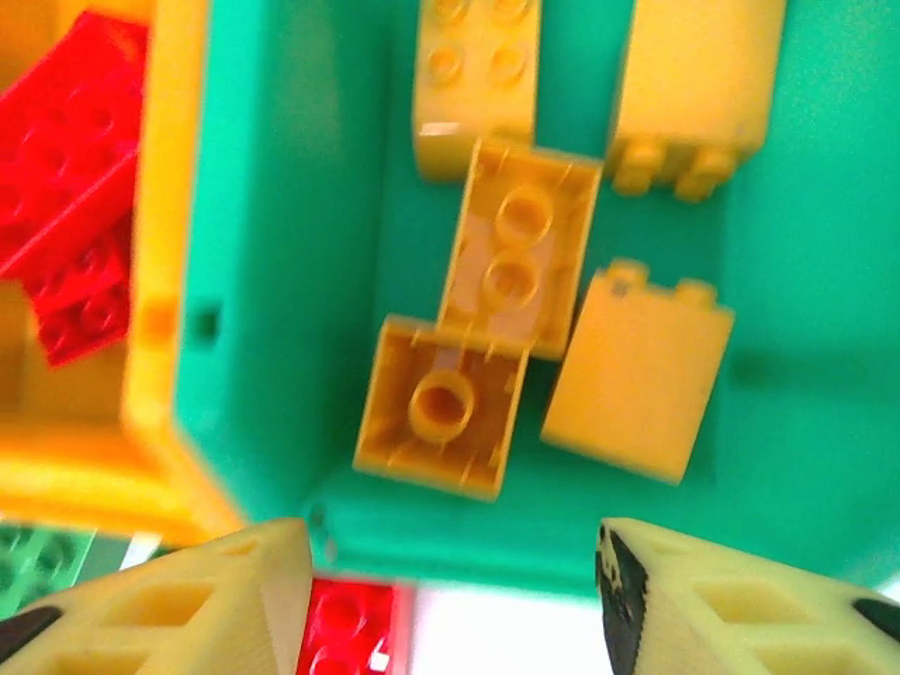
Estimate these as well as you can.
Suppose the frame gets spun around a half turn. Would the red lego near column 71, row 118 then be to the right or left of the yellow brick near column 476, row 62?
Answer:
Right
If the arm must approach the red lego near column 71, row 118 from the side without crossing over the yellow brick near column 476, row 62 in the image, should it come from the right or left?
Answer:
Left
